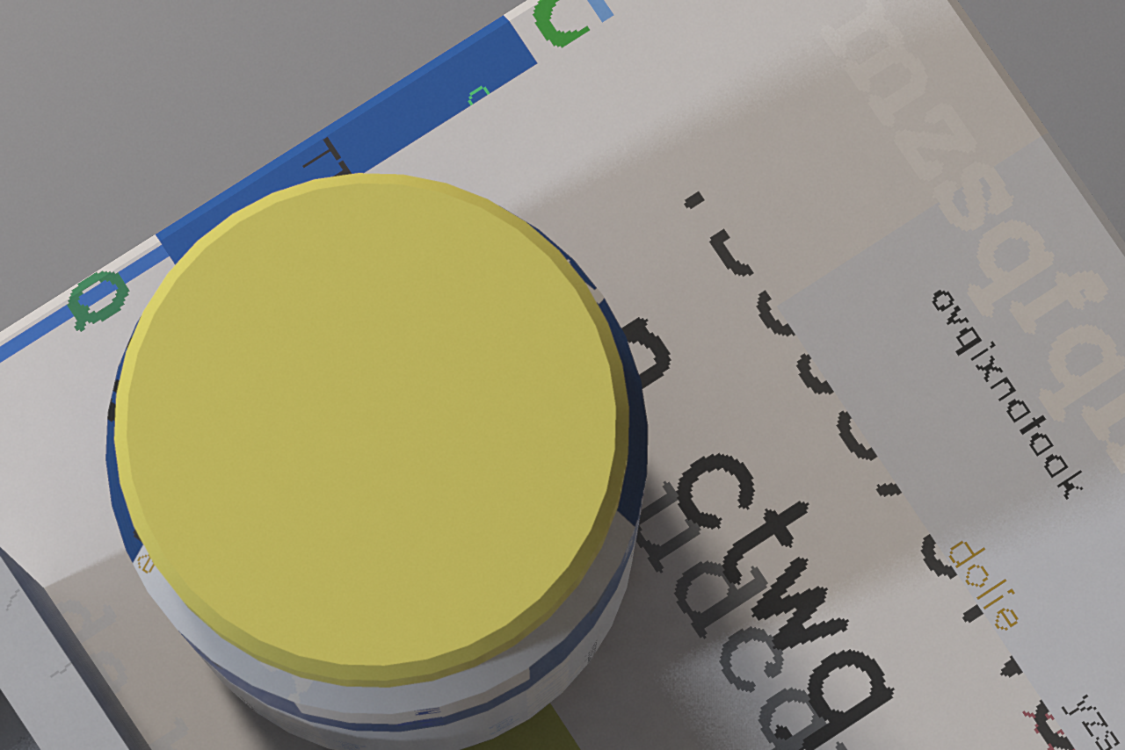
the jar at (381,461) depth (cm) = 58
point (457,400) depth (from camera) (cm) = 58
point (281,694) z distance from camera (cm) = 59
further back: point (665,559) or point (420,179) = point (665,559)
